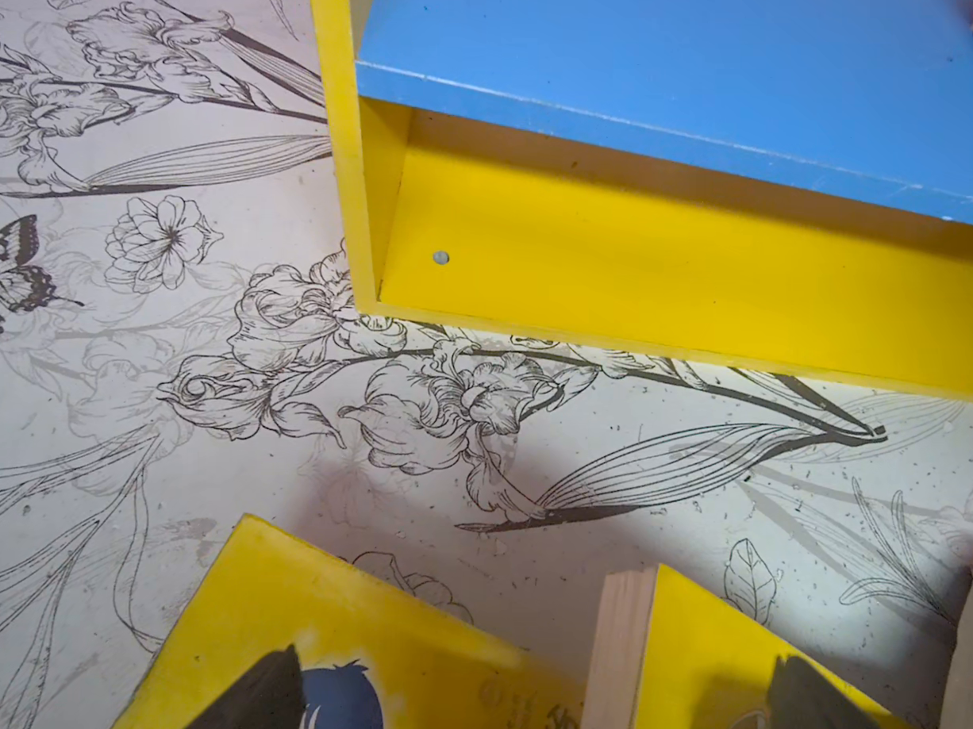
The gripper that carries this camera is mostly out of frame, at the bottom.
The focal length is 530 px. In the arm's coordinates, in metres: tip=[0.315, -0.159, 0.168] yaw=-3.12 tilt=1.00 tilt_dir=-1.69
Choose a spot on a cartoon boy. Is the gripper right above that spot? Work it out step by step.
Cartoon boy: pixel (346, 723)
Spot straight below the gripper: (461, 701)
Offset right in the picture ≈ -0.038 m
Offset up in the picture ≈ -0.006 m
Picture right, in the arm's axes = (cos(yaw), sin(yaw)) = (cos(-3.12), sin(-3.12)) = (-1.000, -0.022)
Picture up, in the arm's axes = (-sin(yaw), cos(yaw)) = (0.022, -1.000)
Move = offset right × picture right + offset up × picture up = -0.038 × (-1.000, -0.022) + (-0.006) × (0.022, -1.000) = (0.038, 0.007) m
Target = tip + move = (0.315, -0.159) + (0.038, 0.007) = (0.353, -0.152) m
Length of the move = √(0.038² + 0.007²) = 0.039 m
Lined up (within 0.02 m)? 0.039 ≥ 0.02, so no
